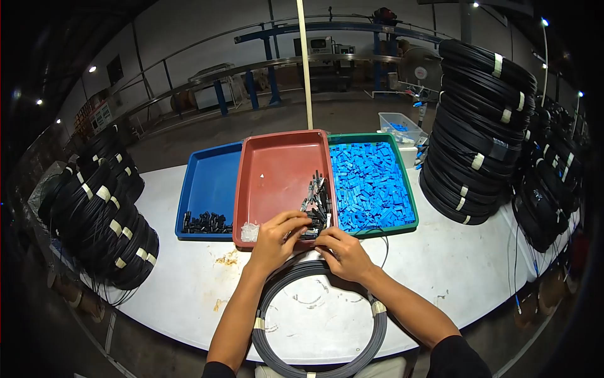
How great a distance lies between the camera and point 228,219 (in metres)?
0.543

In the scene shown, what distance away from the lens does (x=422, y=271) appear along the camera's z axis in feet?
1.205

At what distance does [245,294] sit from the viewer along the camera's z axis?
0.297 meters

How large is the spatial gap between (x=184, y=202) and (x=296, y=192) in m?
0.376

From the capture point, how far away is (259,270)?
315mm

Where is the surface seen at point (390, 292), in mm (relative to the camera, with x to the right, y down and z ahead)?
(163, 183, 288)

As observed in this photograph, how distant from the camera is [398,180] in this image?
0.516m

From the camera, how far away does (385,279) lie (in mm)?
310

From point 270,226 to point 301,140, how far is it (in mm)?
446

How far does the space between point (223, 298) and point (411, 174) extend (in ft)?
2.314

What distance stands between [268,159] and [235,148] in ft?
0.388

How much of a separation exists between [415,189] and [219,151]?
67.8 centimetres

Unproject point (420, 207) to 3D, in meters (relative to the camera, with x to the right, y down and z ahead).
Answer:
(0.369, 0.051, 0.511)

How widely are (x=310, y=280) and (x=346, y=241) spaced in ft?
0.470

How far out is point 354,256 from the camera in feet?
1.056

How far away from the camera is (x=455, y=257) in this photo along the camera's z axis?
14.32 inches

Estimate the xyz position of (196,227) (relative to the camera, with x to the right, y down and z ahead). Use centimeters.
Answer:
(-32.0, 11.2, 52.9)

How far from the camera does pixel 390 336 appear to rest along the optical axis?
0.942 feet
